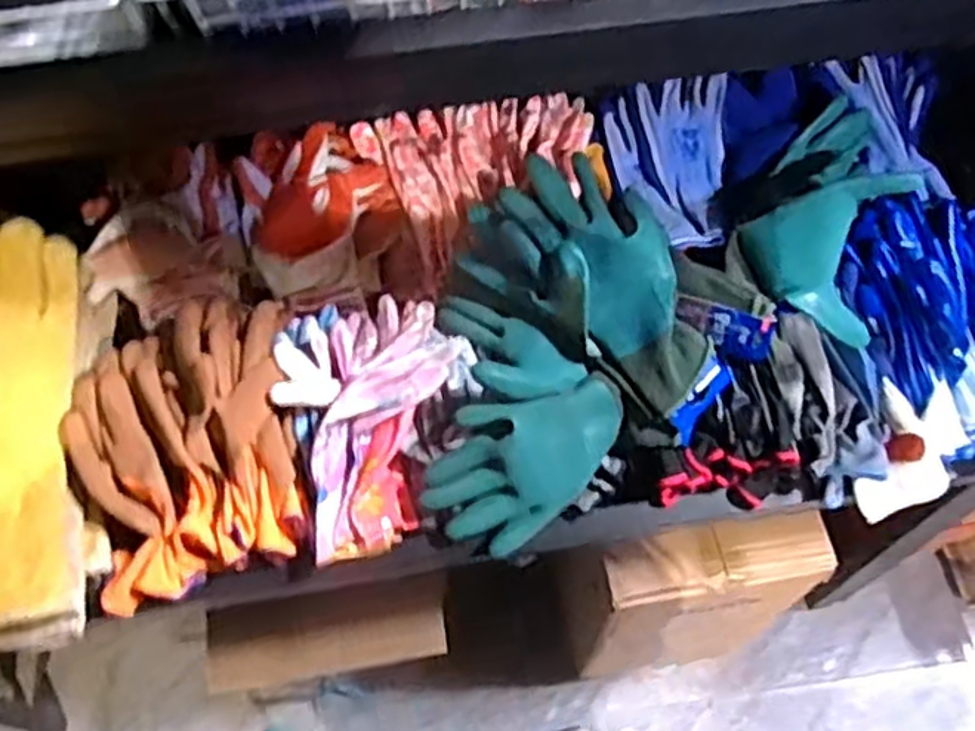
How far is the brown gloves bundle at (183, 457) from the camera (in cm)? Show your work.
Edges: (183, 307), (183, 597)
Actual size ~ 24.8 cm
Size in pixels = 597 - 307 = 290 px
Focal length ~ 880 px
Depth = focal length * actual size / size in pixels = 880 * 24.8 / 290 = 75.3 cm
